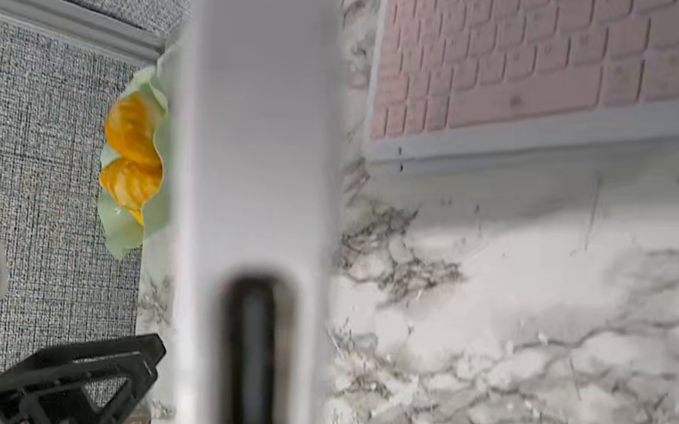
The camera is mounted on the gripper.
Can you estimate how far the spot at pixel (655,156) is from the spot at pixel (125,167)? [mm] 529 mm
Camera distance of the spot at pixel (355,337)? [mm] 386 mm
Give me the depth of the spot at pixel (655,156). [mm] 267 mm
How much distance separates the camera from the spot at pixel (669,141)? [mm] 264 mm
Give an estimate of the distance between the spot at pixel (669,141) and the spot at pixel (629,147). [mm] 15 mm
